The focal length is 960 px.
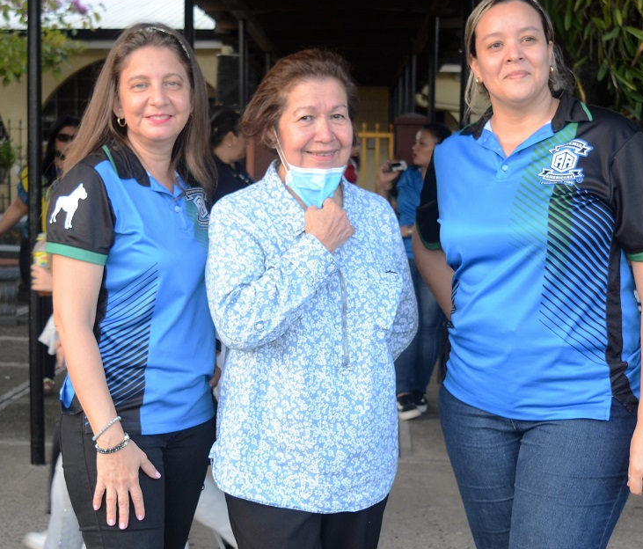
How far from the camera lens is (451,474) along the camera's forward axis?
5.20m

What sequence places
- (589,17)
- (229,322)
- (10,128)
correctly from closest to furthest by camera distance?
(229,322) < (589,17) < (10,128)

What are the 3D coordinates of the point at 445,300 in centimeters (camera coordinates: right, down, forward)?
(36, 7, 277)

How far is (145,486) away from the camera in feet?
7.84

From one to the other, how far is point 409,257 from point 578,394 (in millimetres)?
4469

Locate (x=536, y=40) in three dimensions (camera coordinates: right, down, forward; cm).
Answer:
(54, -59, 242)

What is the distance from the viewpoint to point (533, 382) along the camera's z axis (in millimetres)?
2303

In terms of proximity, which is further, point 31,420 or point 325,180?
point 31,420

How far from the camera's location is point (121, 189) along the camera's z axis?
7.85 feet

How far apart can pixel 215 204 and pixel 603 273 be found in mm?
944

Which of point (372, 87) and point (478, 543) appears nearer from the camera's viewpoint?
point (478, 543)

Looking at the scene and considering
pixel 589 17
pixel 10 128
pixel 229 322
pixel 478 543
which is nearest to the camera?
pixel 229 322

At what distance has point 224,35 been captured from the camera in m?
12.1

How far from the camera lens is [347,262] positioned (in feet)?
7.72

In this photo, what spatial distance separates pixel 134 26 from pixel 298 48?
1080 centimetres

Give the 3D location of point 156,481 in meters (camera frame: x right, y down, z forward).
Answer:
(-0.41, 0.51, 2.41)

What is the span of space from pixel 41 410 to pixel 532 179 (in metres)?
3.45

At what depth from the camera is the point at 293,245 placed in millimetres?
2278

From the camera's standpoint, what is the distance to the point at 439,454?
220 inches

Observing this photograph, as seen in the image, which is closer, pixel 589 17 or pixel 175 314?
pixel 175 314

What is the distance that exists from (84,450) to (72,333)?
31cm

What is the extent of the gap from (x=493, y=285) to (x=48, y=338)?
2736 mm

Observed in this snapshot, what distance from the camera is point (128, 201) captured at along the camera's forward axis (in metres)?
2.38
